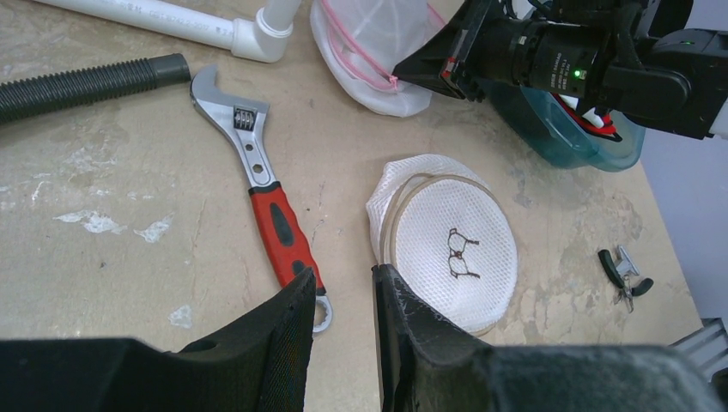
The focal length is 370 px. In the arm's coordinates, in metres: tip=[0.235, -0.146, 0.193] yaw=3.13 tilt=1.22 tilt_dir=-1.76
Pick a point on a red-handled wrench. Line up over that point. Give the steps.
Red-handled wrench: pixel (236, 113)
Spot straight below the gripper: (260, 308)
Error right in the picture ≈ -0.041 m
Error up in the picture ≈ 0.165 m
Picture right, in the arm's axes = (cos(yaw), sin(yaw)) = (cos(3.13), sin(3.13)) = (-1.000, 0.012)
Picture up, in the arm's axes = (-sin(yaw), cos(yaw)) = (-0.012, -1.000)
Move = error right × picture right + error up × picture up = -0.041 × (-1.000, 0.012) + 0.165 × (-0.012, -1.000) = (0.039, -0.165) m
New position = tip + move = (0.235, -0.146) + (0.039, -0.165) = (0.274, -0.311) m
Length of the move = √(0.039² + (-0.165)²) = 0.170 m
Already lined up (within 0.02 m)? 0.170 ≥ 0.02, so no
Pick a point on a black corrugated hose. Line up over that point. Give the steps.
Black corrugated hose: pixel (41, 94)
Spot straight below the gripper: (260, 308)
Error right in the picture ≈ -0.170 m
Error up in the picture ≈ 0.135 m
Picture right, in the arm's axes = (cos(yaw), sin(yaw)) = (cos(3.13), sin(3.13)) = (-1.000, 0.012)
Picture up, in the arm's axes = (-sin(yaw), cos(yaw)) = (-0.012, -1.000)
Move = error right × picture right + error up × picture up = -0.170 × (-1.000, 0.012) + 0.135 × (-0.012, -1.000) = (0.168, -0.137) m
New position = tip + move = (0.235, -0.146) + (0.168, -0.137) = (0.403, -0.283) m
Length of the move = √(0.168² + (-0.137)²) = 0.217 m
Already lined up (within 0.02 m)? 0.217 ≥ 0.02, so no
